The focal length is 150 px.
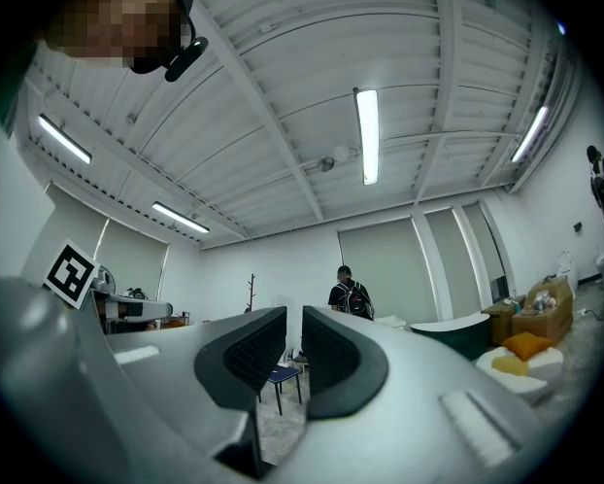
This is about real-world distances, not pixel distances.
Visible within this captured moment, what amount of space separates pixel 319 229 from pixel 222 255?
104.06 inches

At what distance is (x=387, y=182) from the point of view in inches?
87.04

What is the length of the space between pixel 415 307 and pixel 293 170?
2.89m

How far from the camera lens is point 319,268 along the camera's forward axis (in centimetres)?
277.7

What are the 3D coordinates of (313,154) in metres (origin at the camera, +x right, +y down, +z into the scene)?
(0.151, -1.118, 1.690)

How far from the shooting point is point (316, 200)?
2356 mm

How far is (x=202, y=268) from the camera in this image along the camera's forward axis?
3.73 metres

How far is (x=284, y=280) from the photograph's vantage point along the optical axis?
290.0cm

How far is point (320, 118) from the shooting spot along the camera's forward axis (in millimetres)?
1258

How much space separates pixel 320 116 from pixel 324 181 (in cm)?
100.7

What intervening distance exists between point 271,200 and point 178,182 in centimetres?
159.7

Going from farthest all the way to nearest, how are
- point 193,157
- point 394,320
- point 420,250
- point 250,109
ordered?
1. point 420,250
2. point 394,320
3. point 193,157
4. point 250,109

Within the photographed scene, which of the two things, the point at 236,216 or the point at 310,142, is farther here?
the point at 236,216

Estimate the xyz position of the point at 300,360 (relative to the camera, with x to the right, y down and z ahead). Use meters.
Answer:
(-0.005, 1.613, 1.714)

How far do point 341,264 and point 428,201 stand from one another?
2.29m

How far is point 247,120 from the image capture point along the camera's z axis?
1.19 m

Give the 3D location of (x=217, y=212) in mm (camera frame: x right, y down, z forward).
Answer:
(-1686, -580, 2618)

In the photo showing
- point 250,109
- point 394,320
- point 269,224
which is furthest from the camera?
point 269,224

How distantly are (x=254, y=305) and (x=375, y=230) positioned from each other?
9.538 feet

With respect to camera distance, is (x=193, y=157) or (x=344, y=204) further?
(x=344, y=204)

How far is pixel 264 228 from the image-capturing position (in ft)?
10.76

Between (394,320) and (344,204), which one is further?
(344,204)

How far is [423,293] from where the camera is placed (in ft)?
6.90
